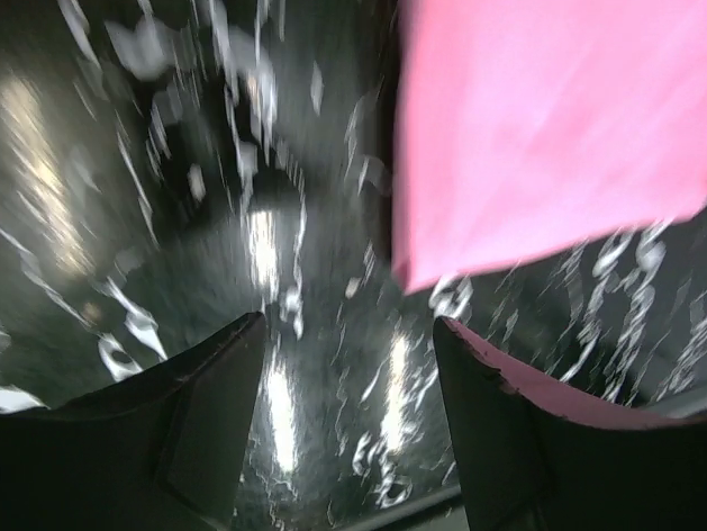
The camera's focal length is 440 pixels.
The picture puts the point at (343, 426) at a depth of 26.9 centimeters.
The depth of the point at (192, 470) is 8.5 centimeters.
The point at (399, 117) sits 18.7 centimeters from the camera.
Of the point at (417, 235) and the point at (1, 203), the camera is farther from the point at (417, 235).
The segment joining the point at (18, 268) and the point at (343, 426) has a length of 18.8 centimeters.
